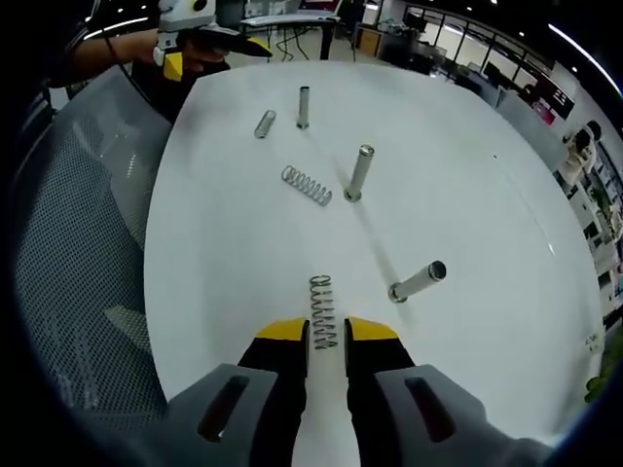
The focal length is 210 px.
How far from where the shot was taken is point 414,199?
0.202 metres

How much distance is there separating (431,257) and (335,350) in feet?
0.384

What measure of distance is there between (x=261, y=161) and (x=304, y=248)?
4.51 inches

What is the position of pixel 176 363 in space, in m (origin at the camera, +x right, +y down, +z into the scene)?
(-0.108, 0.100, 0.103)

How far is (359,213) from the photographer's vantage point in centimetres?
18.5

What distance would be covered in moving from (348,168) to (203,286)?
180 mm

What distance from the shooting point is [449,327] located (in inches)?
5.32

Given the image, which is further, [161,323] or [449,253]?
[449,253]

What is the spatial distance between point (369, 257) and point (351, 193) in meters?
0.061

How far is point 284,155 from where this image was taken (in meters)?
0.218

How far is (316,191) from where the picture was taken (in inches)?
7.60

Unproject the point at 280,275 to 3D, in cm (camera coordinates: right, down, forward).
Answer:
(-2.9, 3.4, 15.0)

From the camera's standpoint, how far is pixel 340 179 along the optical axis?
20.5cm

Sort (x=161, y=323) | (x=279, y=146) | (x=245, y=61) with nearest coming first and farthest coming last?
(x=161, y=323)
(x=279, y=146)
(x=245, y=61)

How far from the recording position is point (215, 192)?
185mm

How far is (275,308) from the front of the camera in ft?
0.448

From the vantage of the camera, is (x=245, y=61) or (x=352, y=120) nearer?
(x=352, y=120)

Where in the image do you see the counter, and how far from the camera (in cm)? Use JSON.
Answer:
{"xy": [467, 175], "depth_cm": 24.3}
